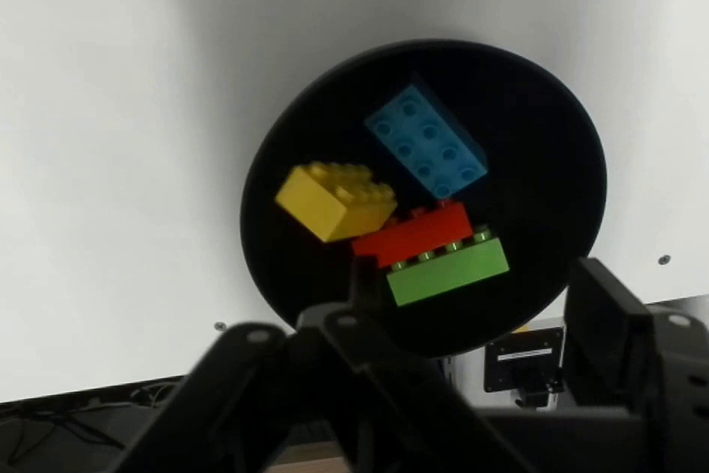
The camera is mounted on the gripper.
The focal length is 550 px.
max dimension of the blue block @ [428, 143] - 6 cm
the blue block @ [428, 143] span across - 3 cm
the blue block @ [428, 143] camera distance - 26 cm
